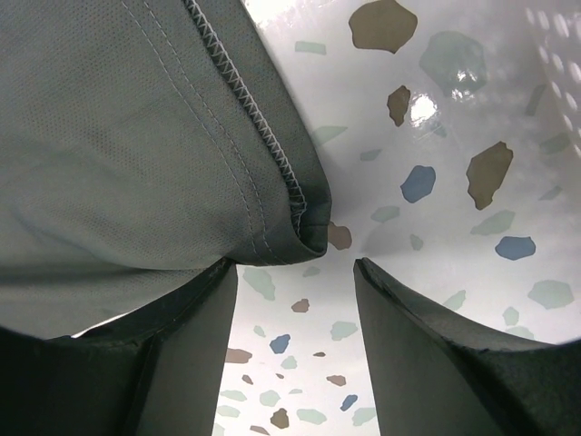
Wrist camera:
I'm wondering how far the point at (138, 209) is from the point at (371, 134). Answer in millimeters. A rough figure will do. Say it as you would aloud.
One hundred four millimetres.
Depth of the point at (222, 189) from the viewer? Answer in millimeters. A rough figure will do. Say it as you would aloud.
One hundred forty-six millimetres.
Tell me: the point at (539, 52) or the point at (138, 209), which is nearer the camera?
The point at (539, 52).
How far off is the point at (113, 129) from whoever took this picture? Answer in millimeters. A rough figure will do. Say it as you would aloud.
One hundred forty-one millimetres.
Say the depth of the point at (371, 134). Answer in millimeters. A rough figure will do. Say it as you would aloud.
One hundred thirty-three millimetres.
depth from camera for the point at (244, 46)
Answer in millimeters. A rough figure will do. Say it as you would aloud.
One hundred twenty-three millimetres.
